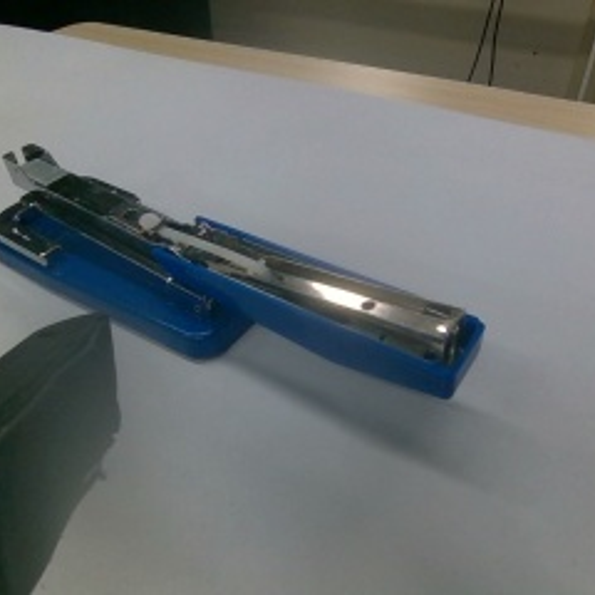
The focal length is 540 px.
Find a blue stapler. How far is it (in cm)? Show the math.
Location: (189, 278)
Opposite edges: (201, 359), (248, 233)
Apparent size = √((248 - 201)² + (359 - 233)²) = 134 px
Actual size ≈ 4.7 cm
Distance = focal length × actual size / apparent size = 540 × 4.7 / 134 = 18.9 cm
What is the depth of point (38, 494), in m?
0.066
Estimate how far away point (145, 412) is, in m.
0.177
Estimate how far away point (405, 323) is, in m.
0.149
